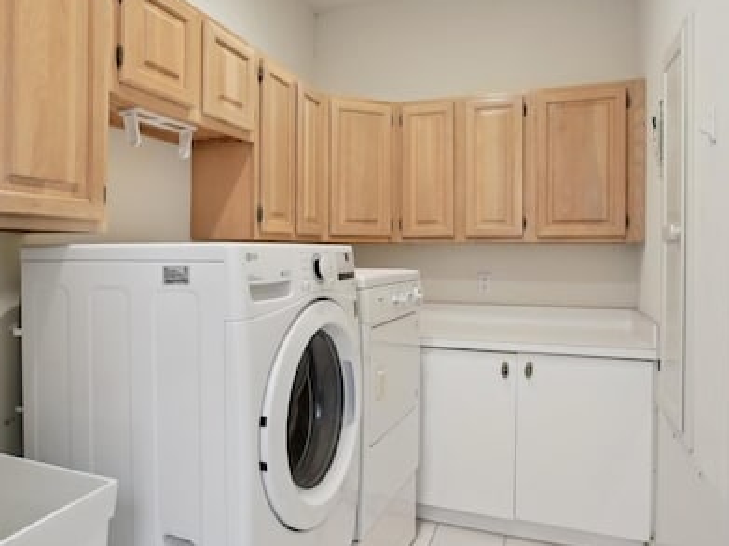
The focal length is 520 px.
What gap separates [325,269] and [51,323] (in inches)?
29.4

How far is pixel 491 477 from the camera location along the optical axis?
2412 millimetres

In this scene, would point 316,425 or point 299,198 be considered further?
point 299,198

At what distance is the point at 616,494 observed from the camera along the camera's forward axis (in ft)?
7.45

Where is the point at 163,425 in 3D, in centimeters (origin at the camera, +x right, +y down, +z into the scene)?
(-47, 35, 118)

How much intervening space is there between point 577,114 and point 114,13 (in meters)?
2.21

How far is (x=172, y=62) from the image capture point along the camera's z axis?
166cm

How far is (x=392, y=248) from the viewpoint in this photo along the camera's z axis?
338cm

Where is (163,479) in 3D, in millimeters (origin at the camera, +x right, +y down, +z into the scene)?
(-472, 480, 1186)

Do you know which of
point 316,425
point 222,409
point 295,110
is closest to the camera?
point 222,409

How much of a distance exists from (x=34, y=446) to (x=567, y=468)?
204 centimetres

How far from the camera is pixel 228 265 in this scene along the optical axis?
3.66ft

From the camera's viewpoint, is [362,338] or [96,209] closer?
[96,209]

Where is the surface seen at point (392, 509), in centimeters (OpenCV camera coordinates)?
(10, 92, 205)

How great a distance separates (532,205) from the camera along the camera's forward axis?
9.23ft

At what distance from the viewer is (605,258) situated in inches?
118

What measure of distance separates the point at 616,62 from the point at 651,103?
68 centimetres

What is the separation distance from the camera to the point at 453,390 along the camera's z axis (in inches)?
96.2

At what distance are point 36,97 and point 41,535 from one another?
35.7 inches

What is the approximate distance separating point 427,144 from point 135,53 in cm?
181

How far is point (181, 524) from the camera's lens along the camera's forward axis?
1172 mm

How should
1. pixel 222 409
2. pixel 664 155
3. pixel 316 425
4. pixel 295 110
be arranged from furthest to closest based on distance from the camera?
pixel 295 110
pixel 664 155
pixel 316 425
pixel 222 409

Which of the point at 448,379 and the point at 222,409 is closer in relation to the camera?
the point at 222,409
